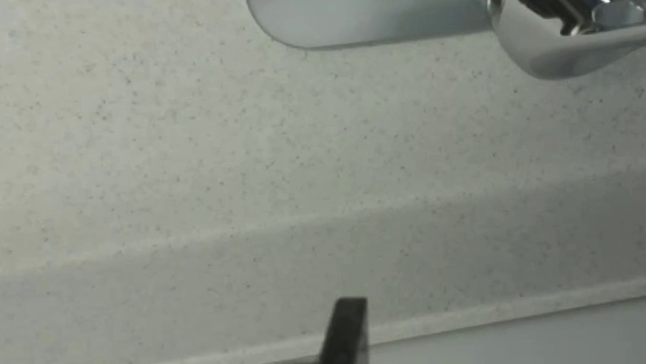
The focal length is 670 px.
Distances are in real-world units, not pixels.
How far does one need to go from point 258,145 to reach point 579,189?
19.2 cm

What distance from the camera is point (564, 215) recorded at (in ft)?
1.229

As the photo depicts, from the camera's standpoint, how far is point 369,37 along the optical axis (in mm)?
347

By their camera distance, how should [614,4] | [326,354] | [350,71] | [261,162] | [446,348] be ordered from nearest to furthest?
[326,354], [614,4], [446,348], [350,71], [261,162]

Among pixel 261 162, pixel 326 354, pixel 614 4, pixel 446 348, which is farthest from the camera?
pixel 261 162

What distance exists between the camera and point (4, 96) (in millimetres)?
372

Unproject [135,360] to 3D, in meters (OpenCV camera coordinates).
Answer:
(-0.093, 0.090, 0.347)

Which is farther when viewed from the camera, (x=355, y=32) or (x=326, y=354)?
(x=355, y=32)

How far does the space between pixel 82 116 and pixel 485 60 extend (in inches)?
8.48

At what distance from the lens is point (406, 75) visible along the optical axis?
1.202 ft

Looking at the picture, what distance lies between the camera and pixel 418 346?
1.097 feet

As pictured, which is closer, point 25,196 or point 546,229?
point 546,229

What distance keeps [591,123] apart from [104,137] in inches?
10.79

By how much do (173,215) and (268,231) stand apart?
5.5 cm

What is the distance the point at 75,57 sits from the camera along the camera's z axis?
0.360 metres

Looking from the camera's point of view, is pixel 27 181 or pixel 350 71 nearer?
pixel 350 71

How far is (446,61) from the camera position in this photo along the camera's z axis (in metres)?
0.363

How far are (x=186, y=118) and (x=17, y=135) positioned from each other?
0.087 m

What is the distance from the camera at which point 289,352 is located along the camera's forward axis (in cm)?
33.3

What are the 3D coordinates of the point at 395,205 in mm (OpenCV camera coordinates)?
(45, 15, 410)

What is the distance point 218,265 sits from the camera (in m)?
0.398

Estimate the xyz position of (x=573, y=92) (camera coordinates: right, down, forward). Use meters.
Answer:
(0.143, -0.052, 0.373)

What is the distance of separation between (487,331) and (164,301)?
177 mm
